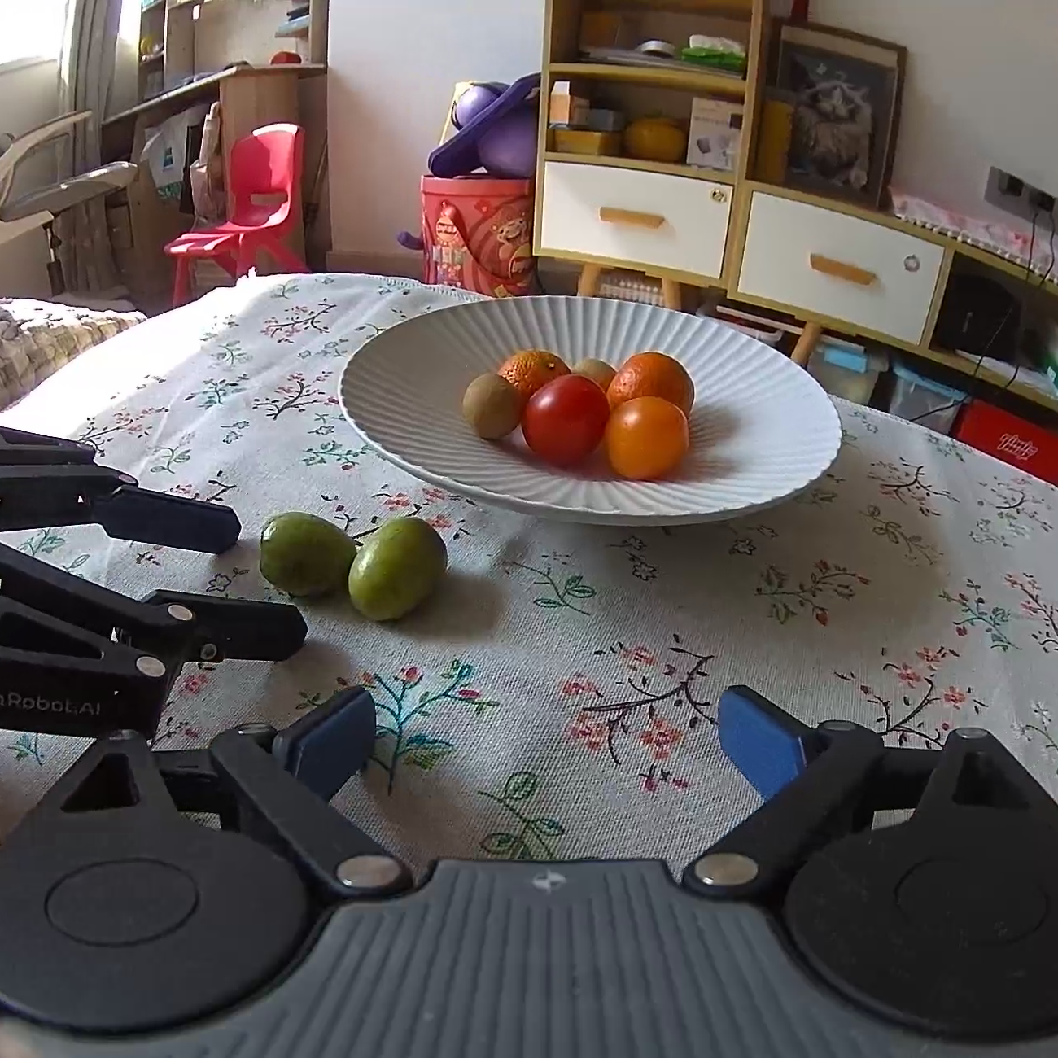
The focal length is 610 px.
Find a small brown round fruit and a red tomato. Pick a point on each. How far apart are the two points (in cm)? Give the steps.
Small brown round fruit: pixel (494, 405), depth ≈ 23.8 cm
Red tomato: pixel (566, 417), depth ≈ 23.0 cm
Offset in the image plane ≈ 2.9 cm
Depth offset = 23.8 - 23.0 = 0.8 cm
Total distance = √(offset in the image plane² + depth offset²) = √(2.9² + 0.8²) = 3.0 cm
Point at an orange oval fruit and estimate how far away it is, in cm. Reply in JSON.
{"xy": [648, 373], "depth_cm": 24.2}
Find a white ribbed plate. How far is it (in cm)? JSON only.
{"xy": [765, 427], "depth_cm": 24.2}
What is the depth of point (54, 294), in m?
1.245
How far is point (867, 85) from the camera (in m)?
0.801
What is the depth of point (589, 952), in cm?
4.5
